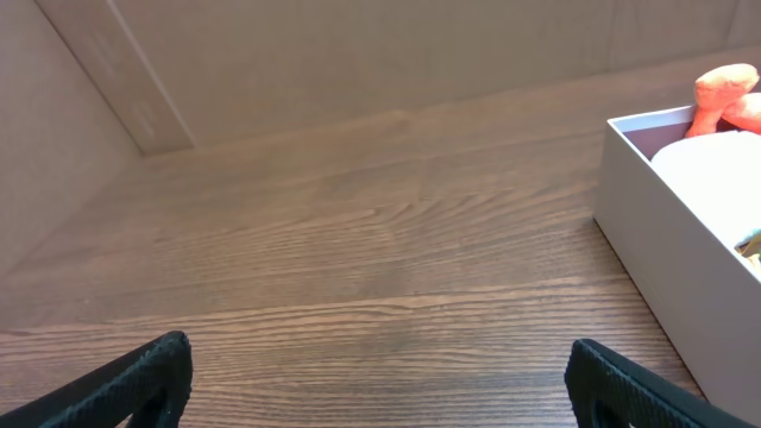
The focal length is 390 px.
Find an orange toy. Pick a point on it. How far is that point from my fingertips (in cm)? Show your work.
Where the fingertips would meet: pixel (378, 352), depth ≈ 9.5 cm
Orange toy: pixel (728, 82), depth ≈ 23.6 cm
Forward = object depth - fingertip depth = 23.6 - 9.5 = 14.1 cm
Right of the fingertips ≈ 21.5 cm
Down from the fingertips ≈ -11.6 cm
Total distance = √(forward² + right² + down²) = √(14.1² + 21.5² + (-11.6)²) = 28.2 cm
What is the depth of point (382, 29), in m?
0.53
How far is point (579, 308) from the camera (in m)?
0.27
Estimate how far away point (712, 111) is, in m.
0.25
